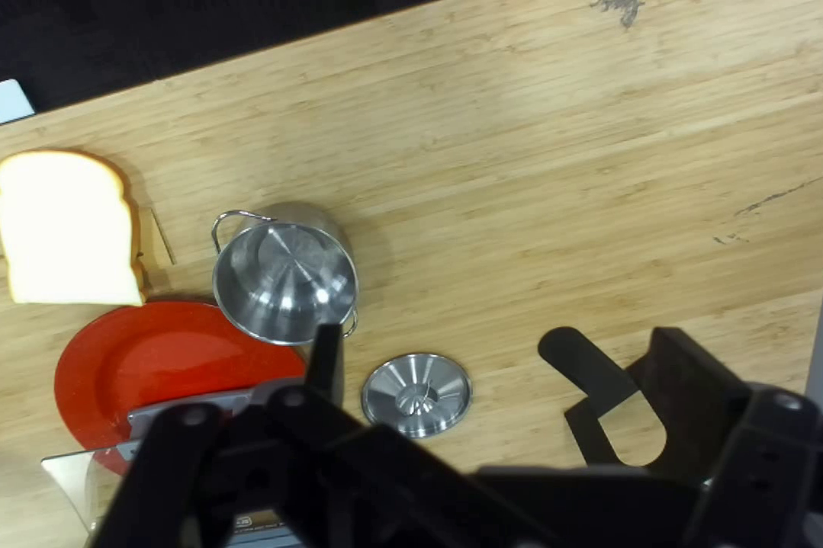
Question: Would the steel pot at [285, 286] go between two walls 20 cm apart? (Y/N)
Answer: Y

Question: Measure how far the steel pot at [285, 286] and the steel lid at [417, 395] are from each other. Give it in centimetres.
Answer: About 19.6 cm apart.

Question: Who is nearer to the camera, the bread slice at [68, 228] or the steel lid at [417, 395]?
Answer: The bread slice, by the look of it.

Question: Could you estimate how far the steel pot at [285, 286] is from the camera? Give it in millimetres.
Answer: It's about 528 mm away.

